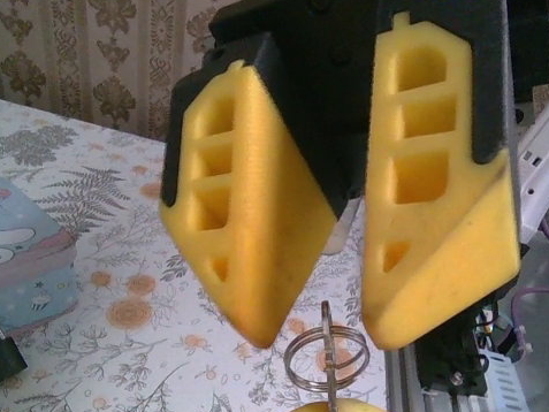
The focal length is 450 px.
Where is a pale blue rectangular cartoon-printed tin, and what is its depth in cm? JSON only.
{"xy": [15, 254], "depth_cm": 34.7}
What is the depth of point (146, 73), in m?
0.684
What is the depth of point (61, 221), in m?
0.497
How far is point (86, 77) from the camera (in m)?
0.695
